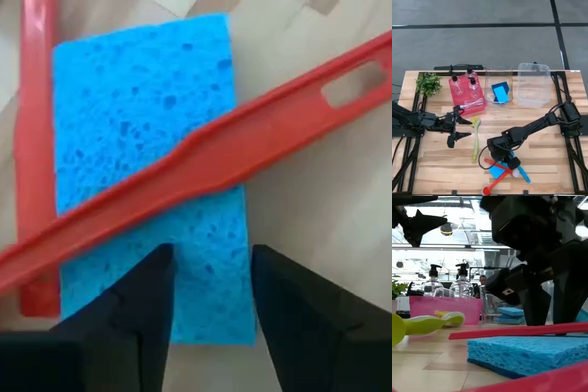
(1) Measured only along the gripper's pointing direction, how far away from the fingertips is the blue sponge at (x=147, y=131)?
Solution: Around 1.7 centimetres.
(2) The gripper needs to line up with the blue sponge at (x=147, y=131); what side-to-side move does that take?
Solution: Left 2.1 centimetres.
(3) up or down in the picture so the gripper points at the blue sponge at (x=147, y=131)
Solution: Up.
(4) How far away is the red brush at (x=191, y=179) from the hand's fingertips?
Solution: Around 2.5 centimetres.
